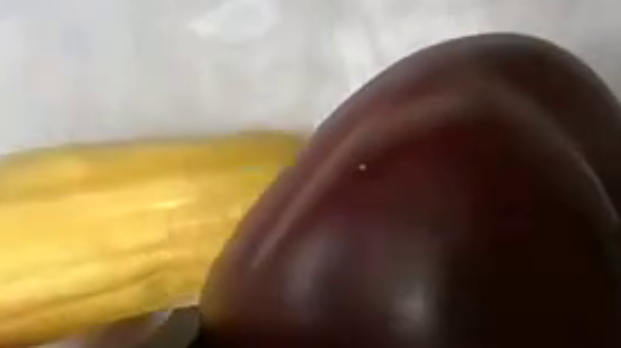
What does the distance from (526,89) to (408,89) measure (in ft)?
0.044

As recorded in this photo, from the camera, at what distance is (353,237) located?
0.078 metres

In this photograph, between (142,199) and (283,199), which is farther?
(142,199)

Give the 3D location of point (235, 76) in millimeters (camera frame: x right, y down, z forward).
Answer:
(-16, -22, 170)

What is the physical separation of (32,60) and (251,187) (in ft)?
0.323

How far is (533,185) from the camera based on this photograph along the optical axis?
0.074m

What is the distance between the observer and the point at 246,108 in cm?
16.9

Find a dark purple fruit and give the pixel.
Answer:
[467, 292]

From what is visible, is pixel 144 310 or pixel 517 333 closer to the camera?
pixel 517 333

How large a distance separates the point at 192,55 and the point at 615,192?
0.388 ft

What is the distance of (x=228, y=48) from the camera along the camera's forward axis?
0.561 ft

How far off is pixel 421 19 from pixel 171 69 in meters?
0.062

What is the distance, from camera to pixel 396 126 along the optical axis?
0.080 m

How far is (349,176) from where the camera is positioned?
0.081 metres

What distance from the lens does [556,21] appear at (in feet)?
0.450

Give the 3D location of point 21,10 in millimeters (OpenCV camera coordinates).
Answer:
(-73, -41, 200)

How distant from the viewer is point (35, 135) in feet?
0.649

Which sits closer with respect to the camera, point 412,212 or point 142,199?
point 412,212
